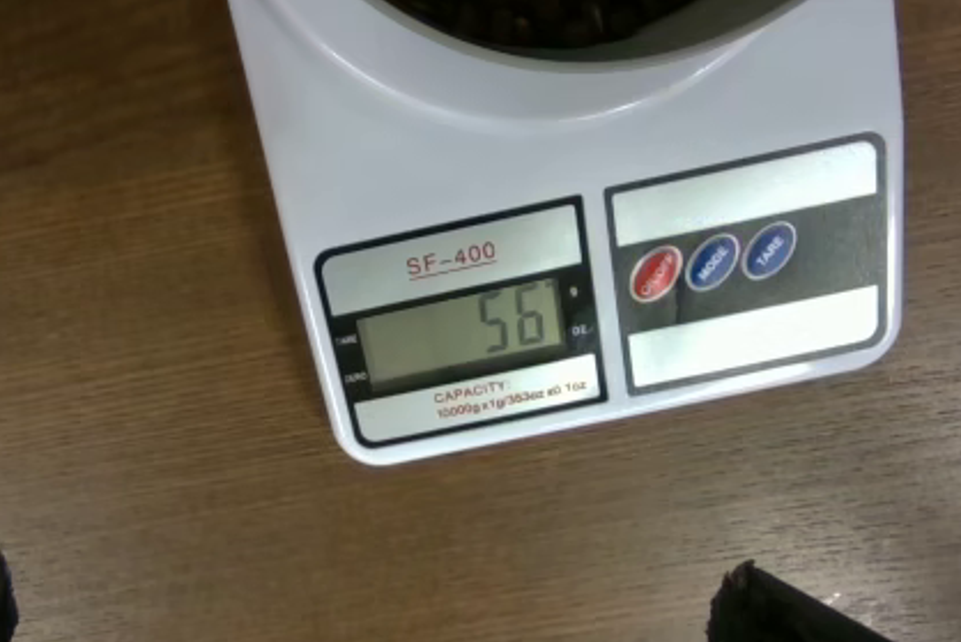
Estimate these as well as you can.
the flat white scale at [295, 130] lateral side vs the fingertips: Left
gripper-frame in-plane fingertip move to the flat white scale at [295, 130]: 1.9 cm to the left, 3.8 cm up
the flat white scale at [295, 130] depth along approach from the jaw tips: 11.3 cm
